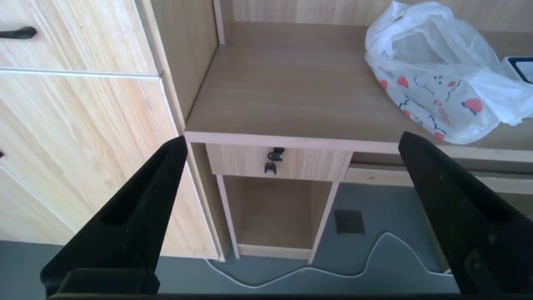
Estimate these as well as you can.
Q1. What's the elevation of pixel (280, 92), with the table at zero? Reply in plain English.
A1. Measured up from the table, pixel (280, 92) is at 0.0 cm.

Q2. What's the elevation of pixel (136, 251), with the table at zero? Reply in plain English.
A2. Pixel (136, 251) is 28.4 cm above the table.

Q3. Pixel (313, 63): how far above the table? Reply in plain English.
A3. Relative to the table, the height of pixel (313, 63) is 0.0 cm.

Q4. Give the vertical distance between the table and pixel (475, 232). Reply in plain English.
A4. Measured up from the table, pixel (475, 232) is at 29.1 cm.

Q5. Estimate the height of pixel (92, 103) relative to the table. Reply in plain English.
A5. Relative to the table, the height of pixel (92, 103) is 5.4 cm.

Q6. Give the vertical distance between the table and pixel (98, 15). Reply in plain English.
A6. Pixel (98, 15) is 20.1 cm above the table.

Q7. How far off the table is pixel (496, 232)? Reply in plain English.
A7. Pixel (496, 232) is 29.7 cm above the table.

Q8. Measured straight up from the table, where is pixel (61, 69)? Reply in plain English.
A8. Relative to the table, the height of pixel (61, 69) is 11.6 cm.

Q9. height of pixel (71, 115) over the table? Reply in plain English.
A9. Relative to the table, the height of pixel (71, 115) is 2.3 cm.

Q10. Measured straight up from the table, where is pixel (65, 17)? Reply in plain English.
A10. Relative to the table, the height of pixel (65, 17) is 19.6 cm.

